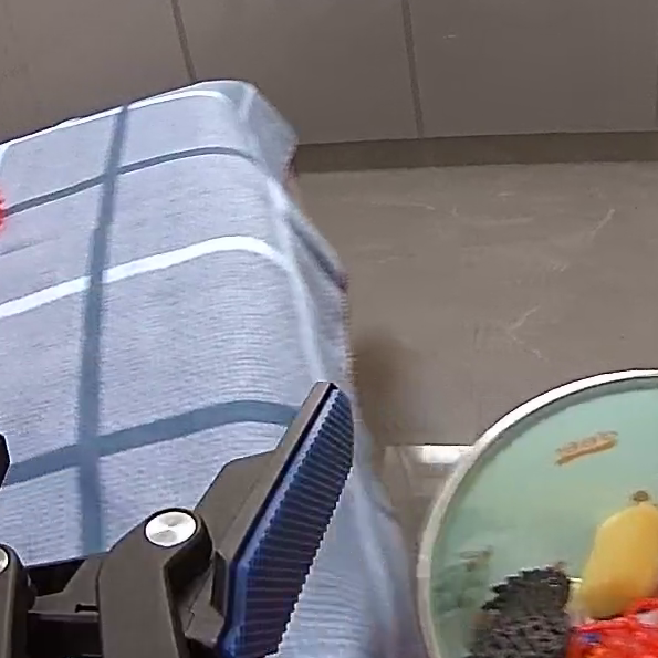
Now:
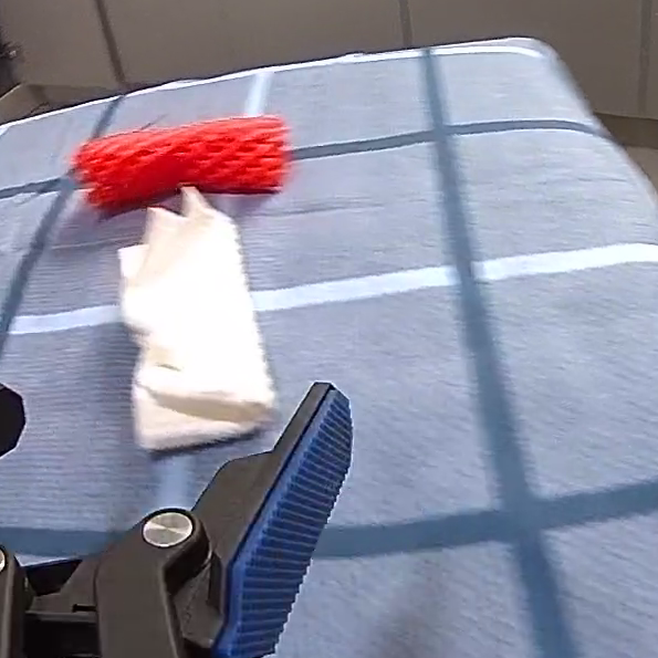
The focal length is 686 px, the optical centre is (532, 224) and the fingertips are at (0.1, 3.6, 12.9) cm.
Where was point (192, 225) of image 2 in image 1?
out of view
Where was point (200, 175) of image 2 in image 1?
out of view
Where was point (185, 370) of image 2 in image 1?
out of view
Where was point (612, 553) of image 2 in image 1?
[139, 471]
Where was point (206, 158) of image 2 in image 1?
out of view
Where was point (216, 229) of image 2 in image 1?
out of view
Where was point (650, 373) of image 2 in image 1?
[198, 335]
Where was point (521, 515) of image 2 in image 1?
[88, 447]
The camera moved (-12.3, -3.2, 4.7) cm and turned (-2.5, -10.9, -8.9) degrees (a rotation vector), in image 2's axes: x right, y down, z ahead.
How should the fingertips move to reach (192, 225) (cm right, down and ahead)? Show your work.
Match in image 1: out of view, so can't triangulate
Depth by eye ≈ 24.3 cm
Right of the camera ≈ -13.2 cm
Down from the camera ≈ 0.0 cm
From the fingertips = (right, down, depth) - fingertips = (-13.2, 0.0, 24.3) - (0.1, 3.6, 12.9) = (-13.3, -3.6, 11.4) cm
Between the fingers? no
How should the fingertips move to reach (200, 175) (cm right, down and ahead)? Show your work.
Match in image 1: out of view, so can't triangulate
Depth by eye ≈ 29.4 cm
Right of the camera ≈ -15.5 cm
Down from the camera ≈ -2.3 cm
From the fingertips = (right, down, depth) - fingertips = (-15.5, -2.3, 29.4) - (0.1, 3.6, 12.9) = (-15.6, -5.9, 16.5) cm
Between the fingers? no
